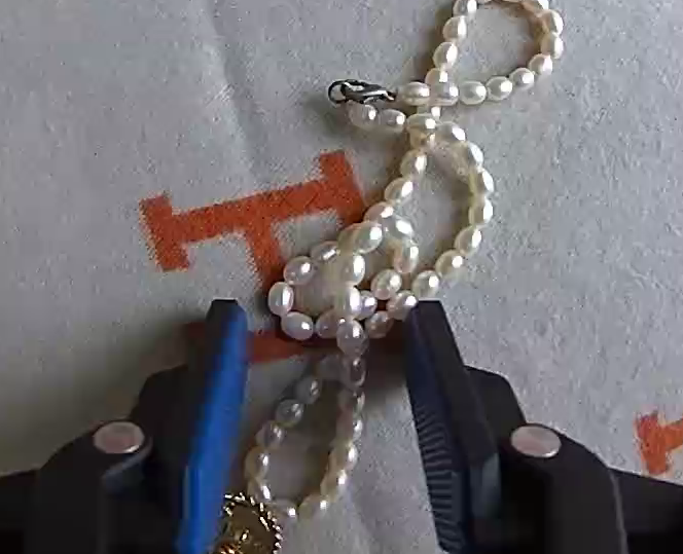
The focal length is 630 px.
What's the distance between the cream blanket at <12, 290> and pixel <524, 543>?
Somewhere around 0.115 m.
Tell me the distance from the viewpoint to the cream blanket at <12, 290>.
It's about 0.129 m away.
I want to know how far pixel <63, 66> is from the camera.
It's roughly 0.129 m from the lens.
